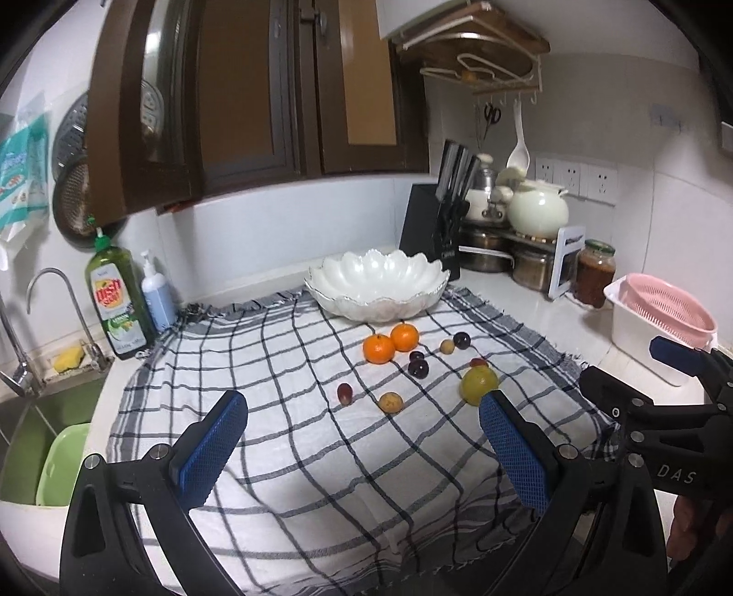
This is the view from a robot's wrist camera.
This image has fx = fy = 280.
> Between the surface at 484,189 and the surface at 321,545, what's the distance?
Around 0.784 metres.
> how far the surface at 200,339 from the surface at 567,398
Around 0.640 metres.
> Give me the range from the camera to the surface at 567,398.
Around 0.293 metres.
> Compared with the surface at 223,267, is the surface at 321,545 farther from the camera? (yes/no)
No.
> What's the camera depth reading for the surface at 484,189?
Around 0.643 metres.
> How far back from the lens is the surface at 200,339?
Around 0.498 metres.
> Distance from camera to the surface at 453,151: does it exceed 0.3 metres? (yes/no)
Yes.
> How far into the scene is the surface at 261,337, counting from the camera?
Around 0.494 metres.
